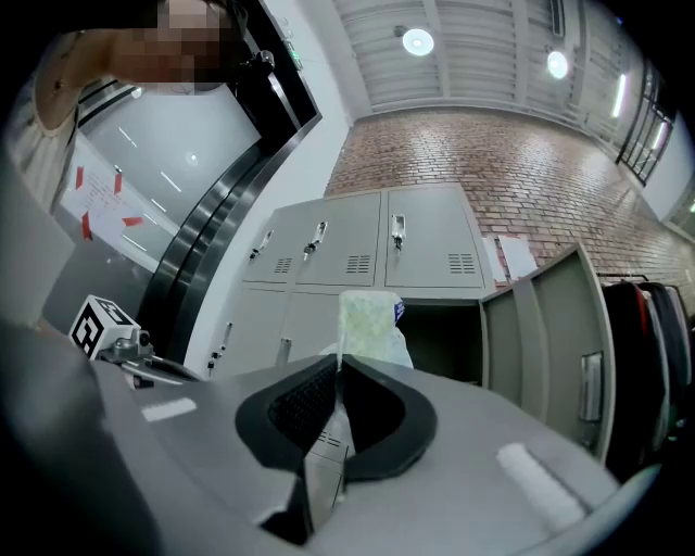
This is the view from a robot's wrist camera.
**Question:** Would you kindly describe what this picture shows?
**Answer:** A wrist or hand-held gripper camera looks toward a bank of grey lockers with one door open, with a brick wall behind and clothes hanging on the right.

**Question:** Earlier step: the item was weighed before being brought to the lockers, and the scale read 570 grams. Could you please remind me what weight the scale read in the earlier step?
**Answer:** The scale read 570 grams.

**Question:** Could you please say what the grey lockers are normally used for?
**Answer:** Storing personal belongings securely

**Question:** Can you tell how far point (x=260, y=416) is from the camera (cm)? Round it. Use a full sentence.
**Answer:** Relative to the camera, point (x=260, y=416) sits at a depth of 4 centimeters.

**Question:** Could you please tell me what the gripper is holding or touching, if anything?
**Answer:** The gripper seems to be holding a pale green and white packet-like item between its jaws.

